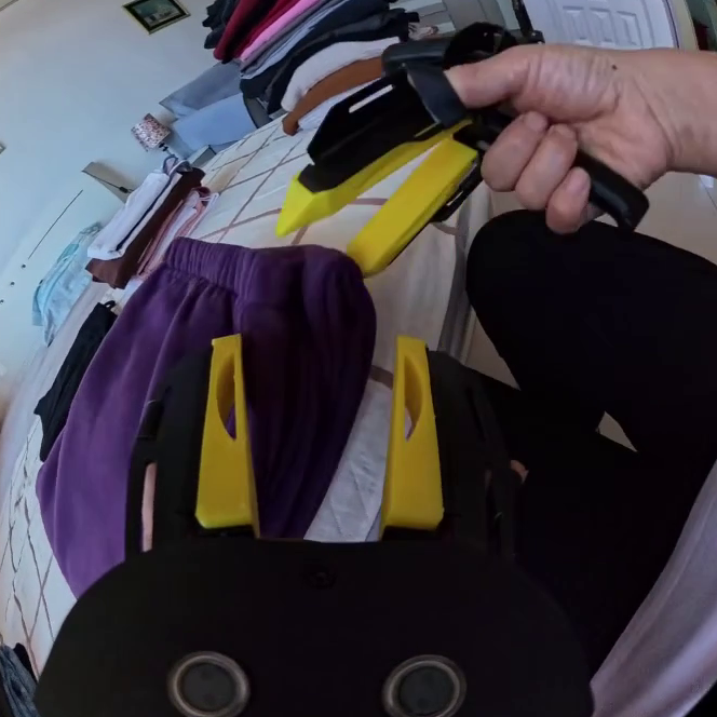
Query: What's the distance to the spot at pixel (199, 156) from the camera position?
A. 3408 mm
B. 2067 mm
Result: B. 2067 mm
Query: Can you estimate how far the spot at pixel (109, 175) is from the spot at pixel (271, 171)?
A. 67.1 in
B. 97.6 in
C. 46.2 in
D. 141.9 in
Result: B. 97.6 in
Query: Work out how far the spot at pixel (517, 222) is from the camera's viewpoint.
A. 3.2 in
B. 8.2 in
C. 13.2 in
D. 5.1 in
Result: C. 13.2 in
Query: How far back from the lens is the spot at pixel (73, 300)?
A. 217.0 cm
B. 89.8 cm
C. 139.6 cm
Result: C. 139.6 cm
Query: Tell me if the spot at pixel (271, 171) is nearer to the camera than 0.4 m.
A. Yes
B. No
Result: B. No
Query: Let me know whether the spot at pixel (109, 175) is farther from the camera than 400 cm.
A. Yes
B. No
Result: B. No
